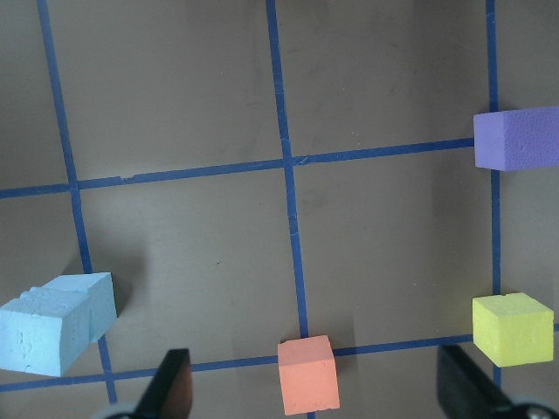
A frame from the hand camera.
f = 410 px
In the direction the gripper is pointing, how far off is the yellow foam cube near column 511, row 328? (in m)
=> 0.265
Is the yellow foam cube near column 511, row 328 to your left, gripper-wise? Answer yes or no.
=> no
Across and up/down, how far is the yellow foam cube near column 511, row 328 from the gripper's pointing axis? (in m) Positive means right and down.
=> [0.234, 0.100]
